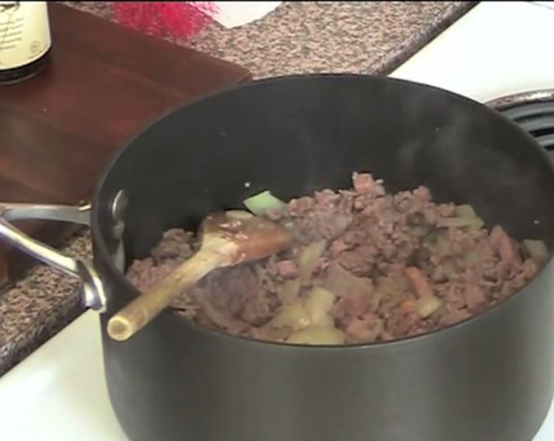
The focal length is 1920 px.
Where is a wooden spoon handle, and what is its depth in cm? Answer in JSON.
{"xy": [163, 294], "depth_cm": 102.1}
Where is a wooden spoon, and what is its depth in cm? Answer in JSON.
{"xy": [210, 256], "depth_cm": 111.8}
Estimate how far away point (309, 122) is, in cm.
126.0
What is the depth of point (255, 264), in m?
1.195
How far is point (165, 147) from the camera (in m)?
1.203
